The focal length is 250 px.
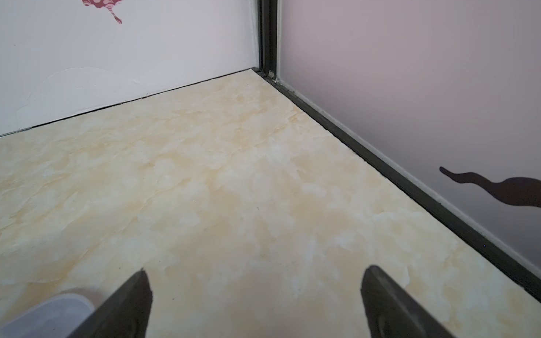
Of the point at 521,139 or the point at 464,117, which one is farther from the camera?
the point at 464,117

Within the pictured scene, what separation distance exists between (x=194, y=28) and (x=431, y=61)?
0.39 metres

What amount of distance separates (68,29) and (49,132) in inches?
6.05

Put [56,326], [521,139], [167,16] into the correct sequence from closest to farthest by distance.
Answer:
[56,326]
[521,139]
[167,16]

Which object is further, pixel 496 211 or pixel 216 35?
pixel 216 35

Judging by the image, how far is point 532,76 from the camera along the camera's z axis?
209mm

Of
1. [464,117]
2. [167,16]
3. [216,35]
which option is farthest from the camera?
[216,35]

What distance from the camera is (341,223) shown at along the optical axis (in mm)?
241

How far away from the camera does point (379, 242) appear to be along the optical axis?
0.23 m

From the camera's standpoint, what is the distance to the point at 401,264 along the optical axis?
21.5cm

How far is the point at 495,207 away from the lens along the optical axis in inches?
10.53

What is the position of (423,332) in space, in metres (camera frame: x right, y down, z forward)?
(0.039, 0.038, 0.070)

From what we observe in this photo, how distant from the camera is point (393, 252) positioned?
0.727ft

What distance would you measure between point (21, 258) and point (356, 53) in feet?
1.42

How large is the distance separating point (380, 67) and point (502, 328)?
0.26 metres

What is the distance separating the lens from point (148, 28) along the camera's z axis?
401mm

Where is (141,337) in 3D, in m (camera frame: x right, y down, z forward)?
(-0.046, 0.055, 0.091)

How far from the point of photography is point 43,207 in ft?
0.83

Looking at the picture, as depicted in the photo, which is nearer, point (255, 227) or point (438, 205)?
point (255, 227)

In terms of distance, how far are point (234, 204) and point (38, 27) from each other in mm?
394

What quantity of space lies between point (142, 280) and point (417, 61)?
323 millimetres

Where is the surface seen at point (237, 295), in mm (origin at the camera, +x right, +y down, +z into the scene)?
(-26, 89, 198)

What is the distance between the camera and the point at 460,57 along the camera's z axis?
9.65 inches
